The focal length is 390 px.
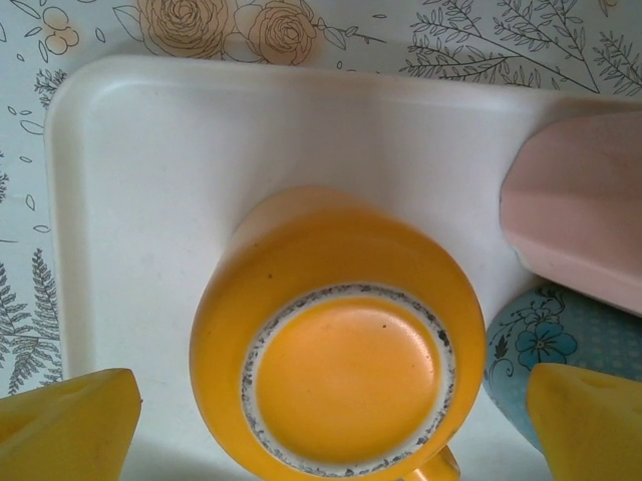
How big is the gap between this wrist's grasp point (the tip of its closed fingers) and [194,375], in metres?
0.034

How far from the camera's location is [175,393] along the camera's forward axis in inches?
7.58

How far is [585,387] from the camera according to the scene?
7.6cm

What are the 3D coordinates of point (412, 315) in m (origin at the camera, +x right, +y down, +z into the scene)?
(0.020, 0.017, 0.090)

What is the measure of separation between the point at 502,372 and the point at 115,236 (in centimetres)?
19.2

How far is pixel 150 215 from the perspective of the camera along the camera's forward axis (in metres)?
0.174

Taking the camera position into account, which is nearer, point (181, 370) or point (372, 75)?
point (372, 75)

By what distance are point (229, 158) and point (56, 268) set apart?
0.092 metres

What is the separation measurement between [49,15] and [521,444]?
12.32 inches

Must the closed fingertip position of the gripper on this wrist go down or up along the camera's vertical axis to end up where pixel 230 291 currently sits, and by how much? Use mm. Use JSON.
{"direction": "up", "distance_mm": 23}

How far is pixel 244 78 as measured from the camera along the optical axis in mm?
164

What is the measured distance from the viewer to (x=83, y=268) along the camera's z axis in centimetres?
17.5

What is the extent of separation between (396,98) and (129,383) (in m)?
0.151

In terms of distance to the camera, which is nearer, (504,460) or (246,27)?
(246,27)

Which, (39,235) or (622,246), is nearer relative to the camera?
(622,246)

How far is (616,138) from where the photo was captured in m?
0.141

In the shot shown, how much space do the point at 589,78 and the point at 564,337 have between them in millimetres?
124

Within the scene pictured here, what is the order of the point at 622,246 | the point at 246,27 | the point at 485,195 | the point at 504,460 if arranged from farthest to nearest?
the point at 504,460, the point at 485,195, the point at 246,27, the point at 622,246

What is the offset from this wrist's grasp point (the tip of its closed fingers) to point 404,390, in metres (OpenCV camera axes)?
(0.018, 0.002, 0.000)

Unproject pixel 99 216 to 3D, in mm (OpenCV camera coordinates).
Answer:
(-100, -11, 172)

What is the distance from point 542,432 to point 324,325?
5.6 centimetres

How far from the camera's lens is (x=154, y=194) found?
173 millimetres

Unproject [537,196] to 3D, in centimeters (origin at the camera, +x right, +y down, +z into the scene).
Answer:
(9.1, -1.9, 16.5)

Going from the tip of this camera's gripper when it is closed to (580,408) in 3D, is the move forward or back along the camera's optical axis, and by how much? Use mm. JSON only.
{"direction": "back", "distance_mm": 18}

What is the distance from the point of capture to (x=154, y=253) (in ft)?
0.584

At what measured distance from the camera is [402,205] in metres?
0.186

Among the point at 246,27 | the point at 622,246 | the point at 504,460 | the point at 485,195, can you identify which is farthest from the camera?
the point at 504,460
